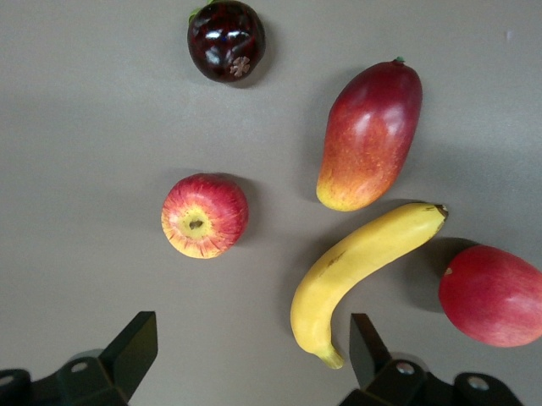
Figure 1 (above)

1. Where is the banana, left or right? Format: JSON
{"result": "right"}
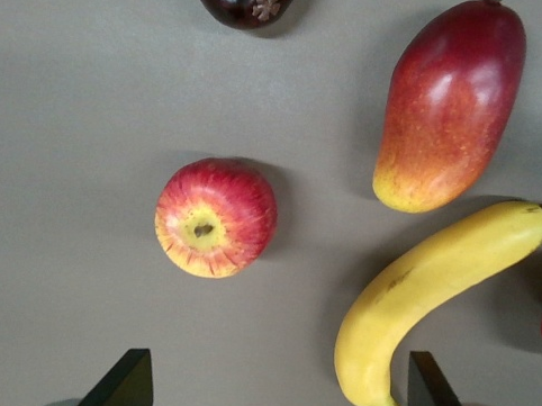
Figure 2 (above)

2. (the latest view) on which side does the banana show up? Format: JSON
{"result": "right"}
